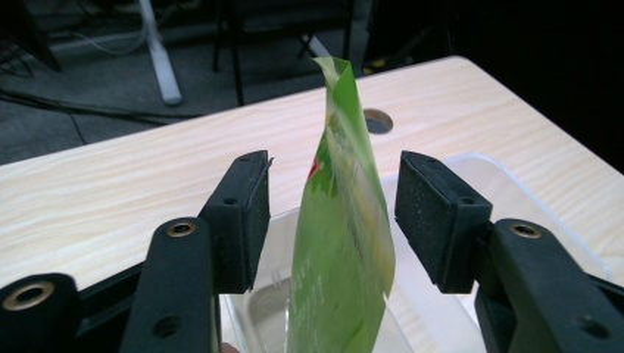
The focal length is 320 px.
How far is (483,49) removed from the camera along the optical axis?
41.51 inches

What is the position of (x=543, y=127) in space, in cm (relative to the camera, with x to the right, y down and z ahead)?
(32.2, -6.9, 44.0)

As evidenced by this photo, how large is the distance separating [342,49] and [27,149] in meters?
1.395

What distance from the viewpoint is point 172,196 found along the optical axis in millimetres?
314

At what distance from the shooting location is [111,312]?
0.210 ft

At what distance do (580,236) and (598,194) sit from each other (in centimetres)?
7.8

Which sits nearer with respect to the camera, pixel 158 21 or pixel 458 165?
pixel 458 165

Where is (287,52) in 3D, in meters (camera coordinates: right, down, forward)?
(-0.123, -0.630, 1.612)

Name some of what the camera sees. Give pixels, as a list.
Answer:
- pouch (339, 249)

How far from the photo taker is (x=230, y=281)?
3.23 inches

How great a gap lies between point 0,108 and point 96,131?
39.4cm

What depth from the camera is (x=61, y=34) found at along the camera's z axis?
1.529 m

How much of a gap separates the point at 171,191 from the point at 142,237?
52 millimetres

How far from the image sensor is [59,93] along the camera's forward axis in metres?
1.292

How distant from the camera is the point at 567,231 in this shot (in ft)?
0.731

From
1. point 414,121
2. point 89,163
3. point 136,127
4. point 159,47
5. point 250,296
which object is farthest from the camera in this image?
point 159,47

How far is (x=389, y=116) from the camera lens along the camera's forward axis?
42.3cm

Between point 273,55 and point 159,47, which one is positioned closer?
point 159,47
